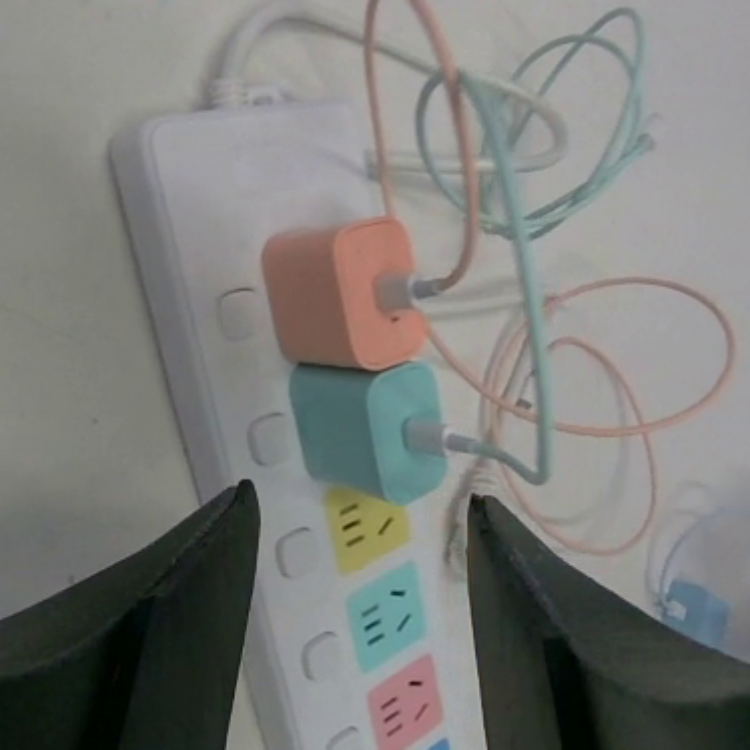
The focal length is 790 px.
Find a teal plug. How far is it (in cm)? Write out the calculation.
Location: (367, 430)
Edges: (366, 372), (369, 495)
Size in the image = √((369 - 366)² + (495 - 372)²) = 123 px
Actual size ≈ 3.9 cm
Depth = focal length · actual size / size in the image = 790 · 3.9 / 123 = 25.0 cm
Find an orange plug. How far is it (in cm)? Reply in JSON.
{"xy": [341, 295], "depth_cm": 21.7}
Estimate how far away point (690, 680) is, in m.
0.07
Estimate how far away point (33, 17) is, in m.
0.23
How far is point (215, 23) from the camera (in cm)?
26.5
